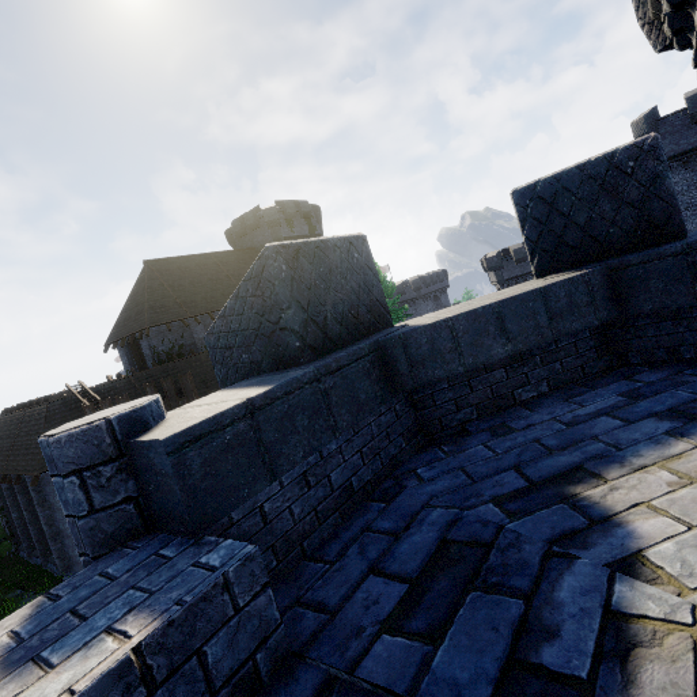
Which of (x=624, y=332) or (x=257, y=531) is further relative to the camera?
(x=624, y=332)

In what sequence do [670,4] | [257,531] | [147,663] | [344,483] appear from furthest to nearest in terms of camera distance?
[670,4] → [344,483] → [257,531] → [147,663]

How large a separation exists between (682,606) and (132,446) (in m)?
2.56

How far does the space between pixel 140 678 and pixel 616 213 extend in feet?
15.5

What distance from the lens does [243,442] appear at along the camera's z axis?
257 centimetres

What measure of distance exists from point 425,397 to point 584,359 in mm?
1632

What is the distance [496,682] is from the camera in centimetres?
161

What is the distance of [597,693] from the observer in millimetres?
1452

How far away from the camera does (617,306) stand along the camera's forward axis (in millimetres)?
3895

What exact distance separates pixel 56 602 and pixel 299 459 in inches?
52.8

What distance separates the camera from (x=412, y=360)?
374 cm

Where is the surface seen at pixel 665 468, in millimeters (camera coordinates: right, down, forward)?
(1800, 670, 2477)

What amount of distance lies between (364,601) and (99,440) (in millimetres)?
1647

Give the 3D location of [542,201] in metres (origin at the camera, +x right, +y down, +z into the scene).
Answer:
(2.01, -1.53, 4.34)

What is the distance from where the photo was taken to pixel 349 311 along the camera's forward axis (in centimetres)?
391

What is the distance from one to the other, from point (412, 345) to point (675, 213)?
8.70 ft

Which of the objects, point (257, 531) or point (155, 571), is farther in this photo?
point (257, 531)

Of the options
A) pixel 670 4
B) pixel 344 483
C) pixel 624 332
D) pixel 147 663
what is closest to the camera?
pixel 147 663

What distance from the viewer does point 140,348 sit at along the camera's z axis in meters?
34.5

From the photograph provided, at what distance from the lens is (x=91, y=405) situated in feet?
72.7

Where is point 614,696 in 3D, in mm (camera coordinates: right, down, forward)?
(839, 1087, 1426)

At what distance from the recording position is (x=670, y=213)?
12.3 ft

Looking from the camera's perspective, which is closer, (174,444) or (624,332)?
(174,444)
